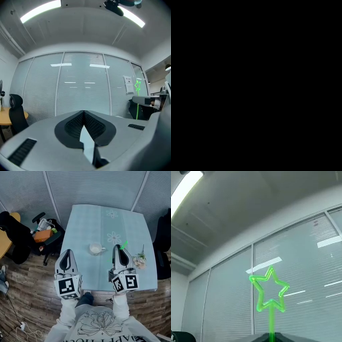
depth at point (326, 258): 0.88 m.
point (295, 289) depth (from camera): 0.91 m.
nearer of point (295, 234) and point (203, 304): Point (295, 234).
